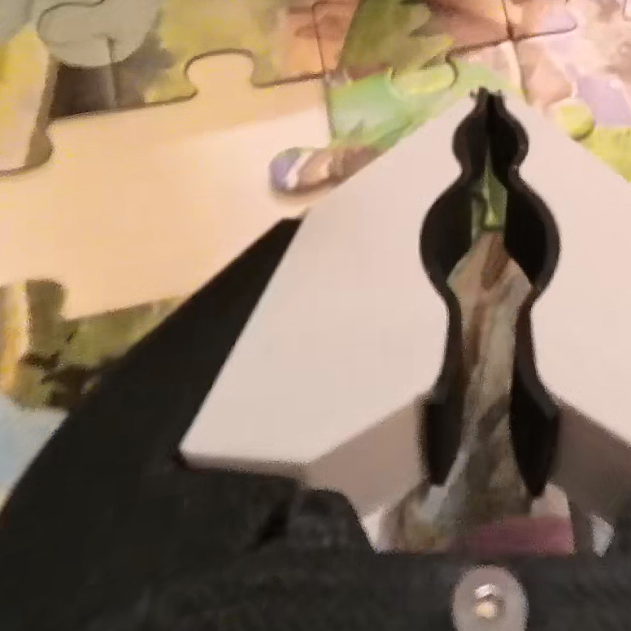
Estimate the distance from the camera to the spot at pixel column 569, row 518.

roughly 5.8 inches

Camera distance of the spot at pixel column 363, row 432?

roughly 2.8 inches

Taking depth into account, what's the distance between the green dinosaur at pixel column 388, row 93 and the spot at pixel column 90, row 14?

roughly 2.9 inches

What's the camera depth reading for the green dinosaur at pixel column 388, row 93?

roughly 6.0 inches

